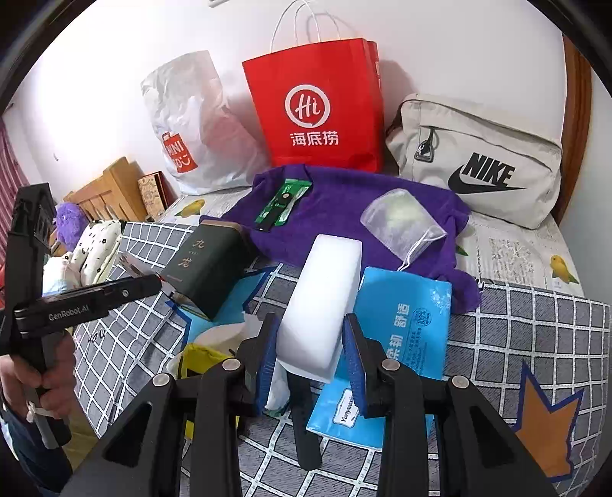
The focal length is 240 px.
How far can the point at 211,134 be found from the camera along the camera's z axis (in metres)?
0.38

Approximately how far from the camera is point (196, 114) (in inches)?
13.46

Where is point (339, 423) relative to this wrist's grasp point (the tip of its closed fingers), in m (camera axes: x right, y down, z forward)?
(0.019, 0.076, 0.004)

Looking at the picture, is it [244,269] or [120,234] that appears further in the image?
[120,234]

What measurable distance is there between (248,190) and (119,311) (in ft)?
1.19

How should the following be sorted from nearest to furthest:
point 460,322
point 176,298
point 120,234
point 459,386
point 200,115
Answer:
point 459,386
point 460,322
point 176,298
point 200,115
point 120,234

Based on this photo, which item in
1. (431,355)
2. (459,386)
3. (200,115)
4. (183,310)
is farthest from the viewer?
(200,115)

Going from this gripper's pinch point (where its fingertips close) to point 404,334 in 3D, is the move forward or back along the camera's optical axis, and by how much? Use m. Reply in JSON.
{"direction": "forward", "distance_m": 0.037}

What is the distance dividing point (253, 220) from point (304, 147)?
177mm

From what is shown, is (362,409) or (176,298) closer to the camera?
(362,409)

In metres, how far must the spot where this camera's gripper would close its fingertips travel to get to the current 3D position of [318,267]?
0.03

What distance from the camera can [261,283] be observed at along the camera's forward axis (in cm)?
30.2

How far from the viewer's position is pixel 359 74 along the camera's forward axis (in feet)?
0.92

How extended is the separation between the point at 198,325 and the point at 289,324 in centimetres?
21.4

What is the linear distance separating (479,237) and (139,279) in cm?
42.6

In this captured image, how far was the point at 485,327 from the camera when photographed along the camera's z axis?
0.654 ft

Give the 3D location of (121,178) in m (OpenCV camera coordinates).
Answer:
(-0.778, -0.334, 0.688)

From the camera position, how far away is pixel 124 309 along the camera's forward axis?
0.31m

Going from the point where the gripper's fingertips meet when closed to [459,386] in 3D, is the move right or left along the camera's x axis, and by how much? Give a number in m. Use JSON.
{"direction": "right", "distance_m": 0.050}

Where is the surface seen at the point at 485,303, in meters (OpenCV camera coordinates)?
(0.205, 0.050, 0.217)

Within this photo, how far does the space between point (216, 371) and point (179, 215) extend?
1.643 feet

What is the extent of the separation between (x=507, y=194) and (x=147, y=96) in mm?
689

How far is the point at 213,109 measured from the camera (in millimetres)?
364

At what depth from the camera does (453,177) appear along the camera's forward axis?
31.1cm

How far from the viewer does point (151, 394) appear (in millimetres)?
54

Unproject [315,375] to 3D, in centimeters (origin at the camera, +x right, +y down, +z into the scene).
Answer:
(0.2, 5.7, 10.6)

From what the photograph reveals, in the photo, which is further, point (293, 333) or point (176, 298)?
point (176, 298)
